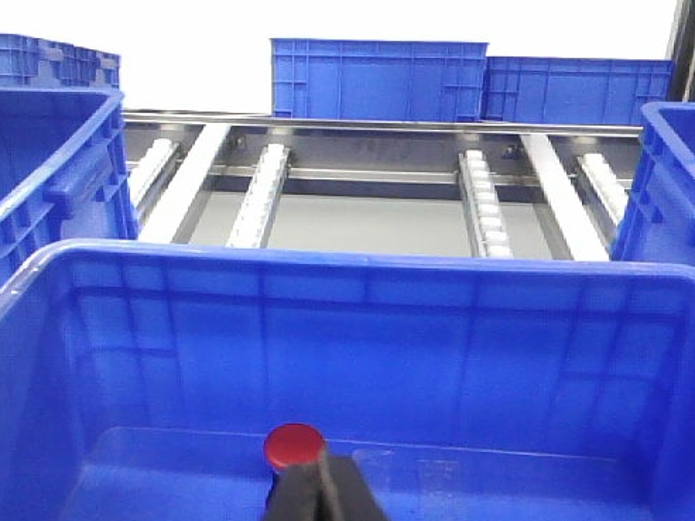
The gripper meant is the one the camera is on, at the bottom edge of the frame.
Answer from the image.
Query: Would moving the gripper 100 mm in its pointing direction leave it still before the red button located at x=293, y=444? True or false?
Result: true
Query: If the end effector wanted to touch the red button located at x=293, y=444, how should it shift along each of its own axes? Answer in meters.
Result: 0.013 left / 0.150 down / 0.279 forward
